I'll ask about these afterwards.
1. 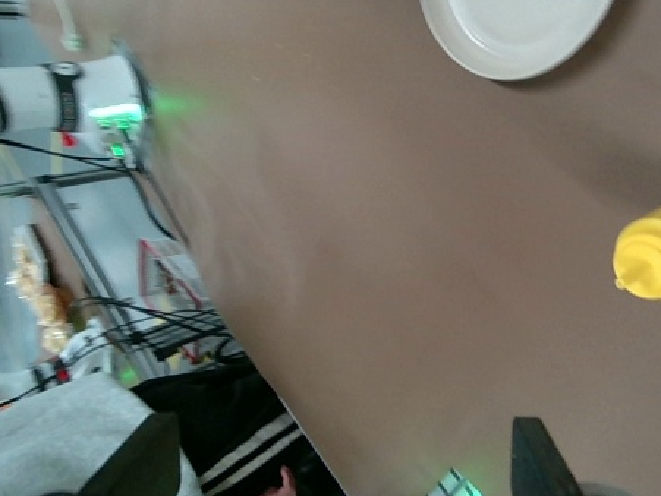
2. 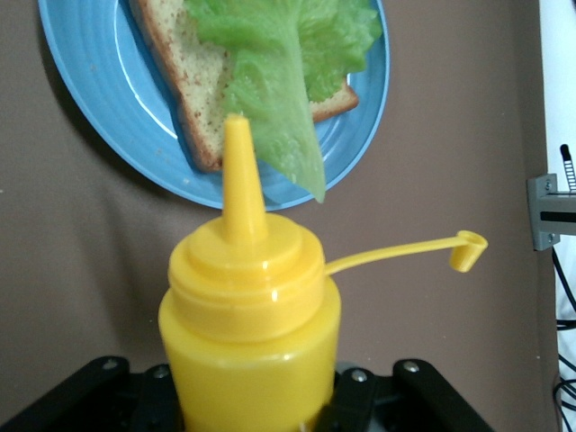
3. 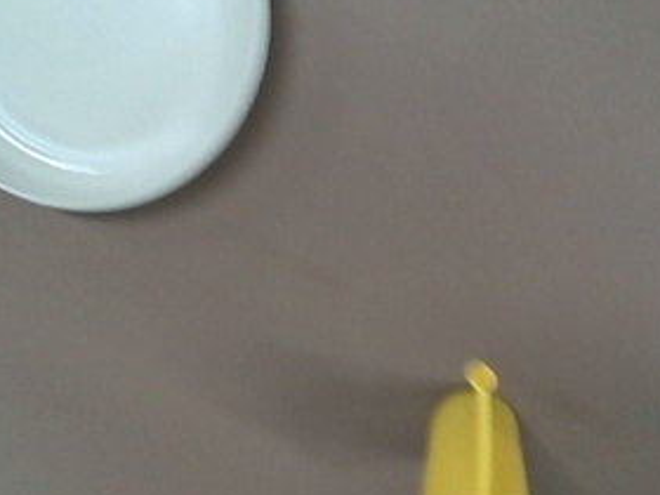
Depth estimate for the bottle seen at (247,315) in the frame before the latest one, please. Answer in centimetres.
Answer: Around 7.8 cm.
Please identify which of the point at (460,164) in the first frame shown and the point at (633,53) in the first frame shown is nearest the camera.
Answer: The point at (633,53) in the first frame shown is the nearer one.
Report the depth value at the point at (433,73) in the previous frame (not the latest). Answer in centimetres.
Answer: It's roughly 29.6 cm from the lens.
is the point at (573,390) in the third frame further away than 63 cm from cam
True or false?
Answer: False
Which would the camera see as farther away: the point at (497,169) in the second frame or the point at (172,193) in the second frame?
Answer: the point at (497,169) in the second frame
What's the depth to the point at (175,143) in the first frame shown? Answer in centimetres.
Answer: 106.3 cm from the camera.
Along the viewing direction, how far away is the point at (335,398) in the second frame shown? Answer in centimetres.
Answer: Approximately 9.9 cm.
